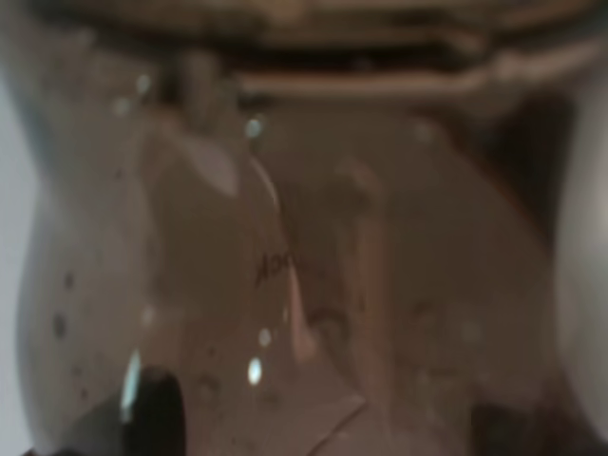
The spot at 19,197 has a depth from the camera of 26 cm.
